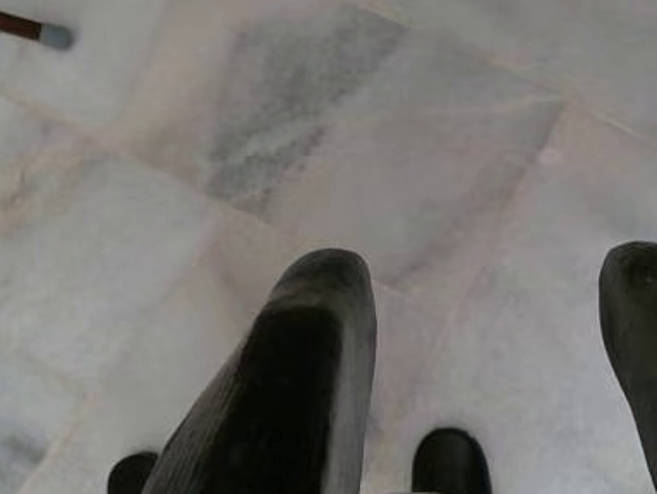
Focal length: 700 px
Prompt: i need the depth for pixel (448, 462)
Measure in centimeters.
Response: 60.6 centimeters

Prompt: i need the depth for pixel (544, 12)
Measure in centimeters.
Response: 68.1 centimeters

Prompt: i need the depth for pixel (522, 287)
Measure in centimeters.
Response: 64.0 centimeters

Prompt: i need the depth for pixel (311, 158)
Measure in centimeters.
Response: 71.6 centimeters

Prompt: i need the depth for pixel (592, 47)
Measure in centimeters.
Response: 66.3 centimeters

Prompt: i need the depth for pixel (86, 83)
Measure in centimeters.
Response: 79.9 centimeters

